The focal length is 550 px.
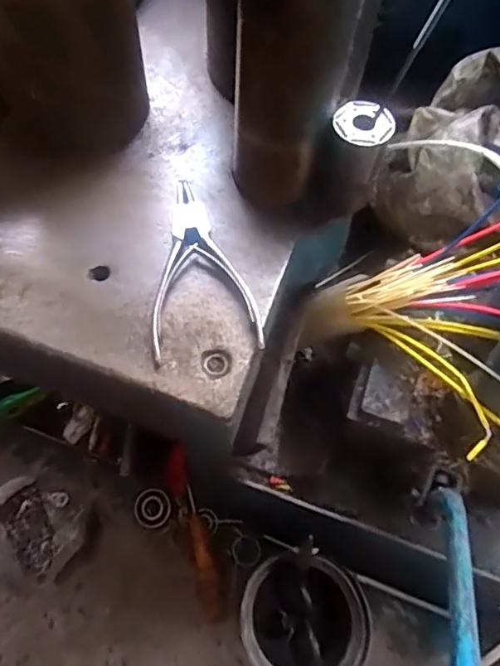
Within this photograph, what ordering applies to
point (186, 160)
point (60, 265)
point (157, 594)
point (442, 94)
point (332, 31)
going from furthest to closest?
point (157, 594)
point (442, 94)
point (186, 160)
point (60, 265)
point (332, 31)

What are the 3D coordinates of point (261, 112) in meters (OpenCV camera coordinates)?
(0.007, -0.138, 0.334)

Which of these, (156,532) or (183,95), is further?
(156,532)

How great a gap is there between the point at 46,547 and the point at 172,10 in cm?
61.7

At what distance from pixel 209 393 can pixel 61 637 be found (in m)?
0.506

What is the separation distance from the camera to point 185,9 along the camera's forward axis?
0.496m

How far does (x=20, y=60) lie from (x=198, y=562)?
0.578 metres

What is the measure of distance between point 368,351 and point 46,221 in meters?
0.271

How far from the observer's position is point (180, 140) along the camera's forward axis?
422mm

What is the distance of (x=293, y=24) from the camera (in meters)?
0.277

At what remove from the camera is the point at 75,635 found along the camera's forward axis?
676 mm

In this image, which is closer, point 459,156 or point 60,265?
point 60,265

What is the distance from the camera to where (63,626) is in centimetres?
68.0

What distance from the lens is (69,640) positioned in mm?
674

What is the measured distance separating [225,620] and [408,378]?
0.410 meters

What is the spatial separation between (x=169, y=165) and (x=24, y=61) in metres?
0.127

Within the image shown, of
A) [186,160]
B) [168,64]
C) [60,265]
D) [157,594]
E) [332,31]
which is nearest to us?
[332,31]

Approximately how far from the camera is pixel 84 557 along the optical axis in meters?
0.707

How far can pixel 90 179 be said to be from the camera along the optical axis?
412mm

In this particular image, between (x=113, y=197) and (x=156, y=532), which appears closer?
(x=113, y=197)

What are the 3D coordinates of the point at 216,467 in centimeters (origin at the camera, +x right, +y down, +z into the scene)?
(-4.5, 17.1, 72.9)

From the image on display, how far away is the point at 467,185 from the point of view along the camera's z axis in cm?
48.4

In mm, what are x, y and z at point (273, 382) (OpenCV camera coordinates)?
(17, 37, 441)
